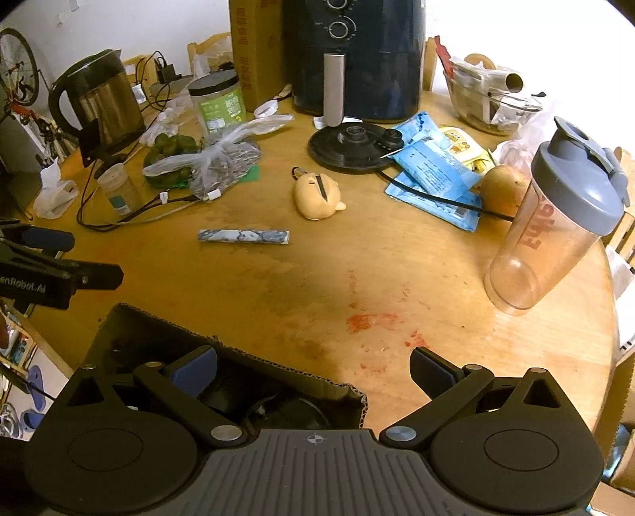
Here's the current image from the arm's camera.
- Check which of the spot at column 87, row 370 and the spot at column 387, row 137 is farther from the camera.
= spot at column 387, row 137
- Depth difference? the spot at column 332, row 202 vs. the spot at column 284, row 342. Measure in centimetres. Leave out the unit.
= 7.2
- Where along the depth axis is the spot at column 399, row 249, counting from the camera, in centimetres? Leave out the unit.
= 32.4
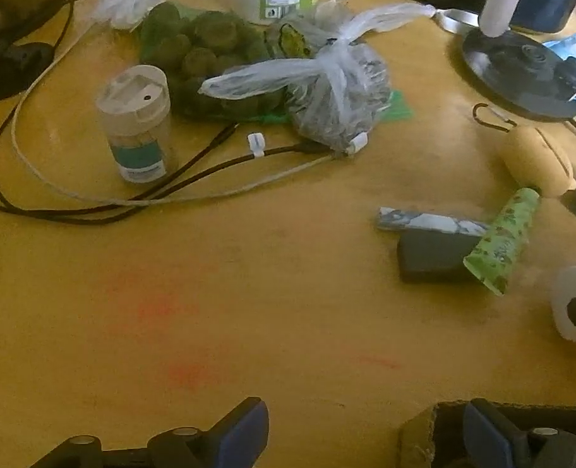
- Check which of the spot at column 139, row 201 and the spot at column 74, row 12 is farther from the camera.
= spot at column 74, row 12
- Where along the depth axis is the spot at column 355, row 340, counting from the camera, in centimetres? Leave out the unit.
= 26.6
